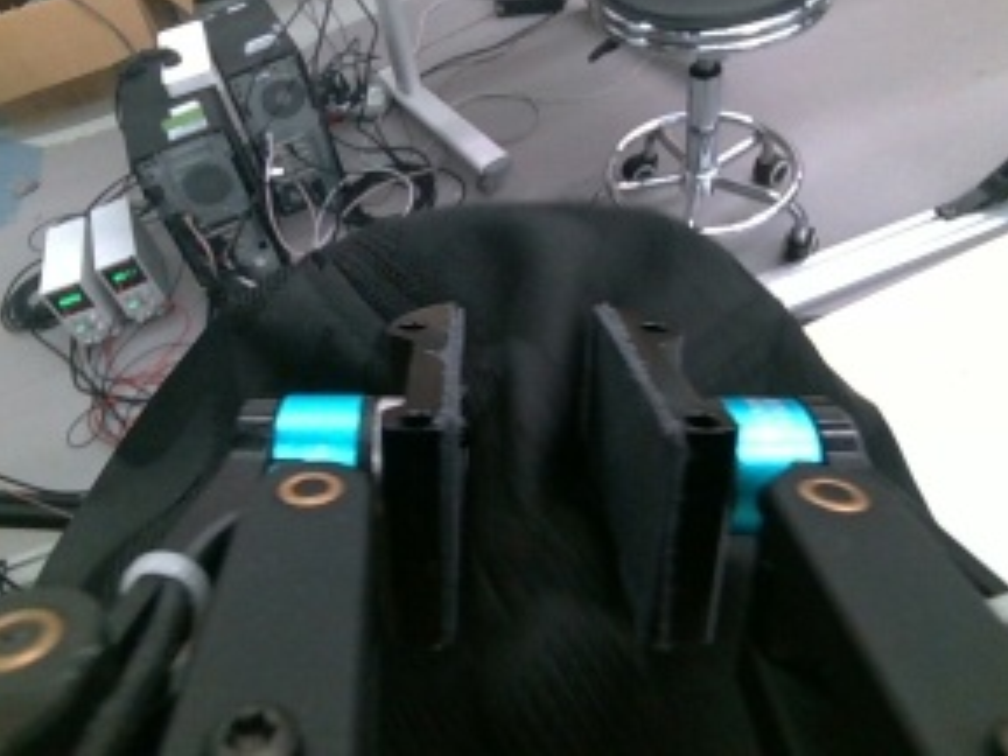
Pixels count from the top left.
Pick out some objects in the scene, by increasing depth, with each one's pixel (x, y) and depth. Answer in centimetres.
blue tape roll: [309, 428], 9.9 cm
black computer tower: [187, 155], 123.4 cm
red cable: [113, 414], 132.8 cm
white power supply: [68, 285], 134.4 cm
white power supply: [127, 260], 137.1 cm

